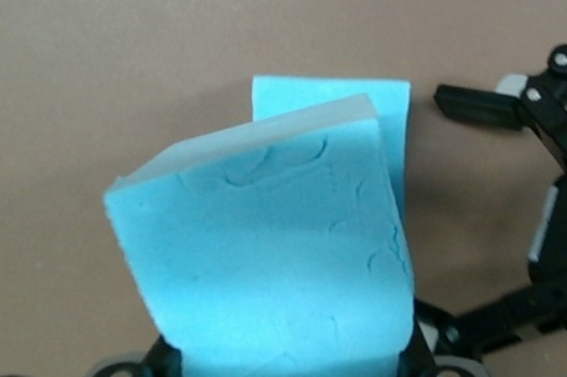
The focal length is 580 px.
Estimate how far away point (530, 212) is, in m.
0.286
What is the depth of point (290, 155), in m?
0.119
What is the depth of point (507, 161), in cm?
28.3
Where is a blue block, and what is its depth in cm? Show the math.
Pixel: (258, 229)
Opposite edges: (146, 303), (401, 233)
Apparent span = √((401 - 146)² + (303 - 233)²) = 264 px
Physical span ≈ 5.7 cm
Depth = focal length · physical span / apparent span = 580 · 5.7 / 264 = 12.5 cm
